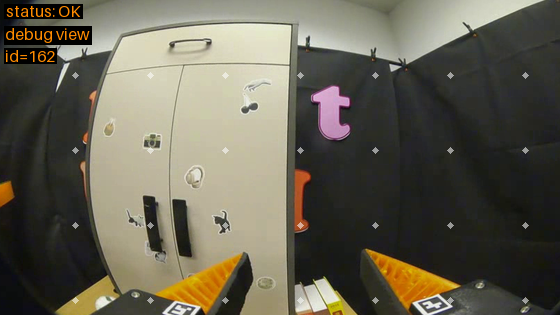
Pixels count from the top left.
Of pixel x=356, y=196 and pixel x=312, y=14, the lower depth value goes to pixel x=356, y=196.
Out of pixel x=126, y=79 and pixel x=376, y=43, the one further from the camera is pixel x=376, y=43.
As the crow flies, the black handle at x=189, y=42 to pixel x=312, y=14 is 1873 mm.
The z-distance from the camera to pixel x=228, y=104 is 479 mm.
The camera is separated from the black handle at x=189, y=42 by 488 mm.
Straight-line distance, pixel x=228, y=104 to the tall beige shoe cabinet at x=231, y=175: 178 mm.
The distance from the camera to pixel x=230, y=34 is 497 mm.
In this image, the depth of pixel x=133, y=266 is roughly 422 mm.
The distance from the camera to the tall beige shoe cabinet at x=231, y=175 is 468 mm.
